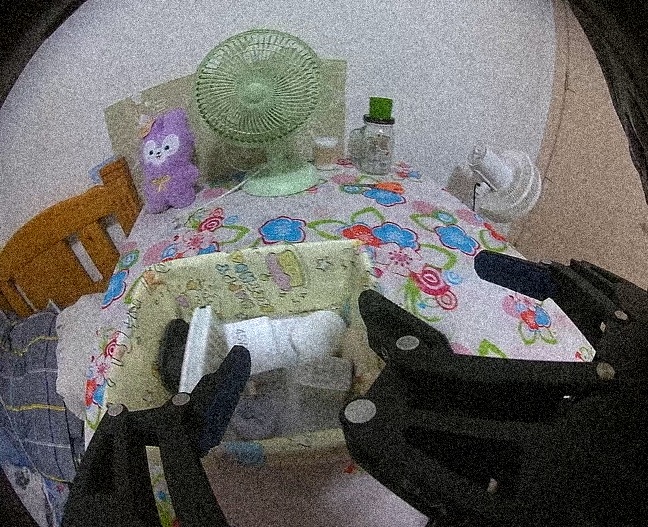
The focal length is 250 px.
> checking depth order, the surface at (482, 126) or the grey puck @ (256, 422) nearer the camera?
grey puck @ (256, 422)
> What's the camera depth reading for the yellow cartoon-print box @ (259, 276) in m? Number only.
0.207
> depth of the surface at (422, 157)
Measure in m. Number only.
0.694
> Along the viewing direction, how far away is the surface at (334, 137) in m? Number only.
0.571
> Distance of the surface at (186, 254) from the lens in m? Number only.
0.344
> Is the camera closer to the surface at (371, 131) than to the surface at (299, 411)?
no
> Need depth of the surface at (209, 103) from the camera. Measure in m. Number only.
0.284
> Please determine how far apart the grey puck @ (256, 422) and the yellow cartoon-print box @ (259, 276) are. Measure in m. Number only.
0.127
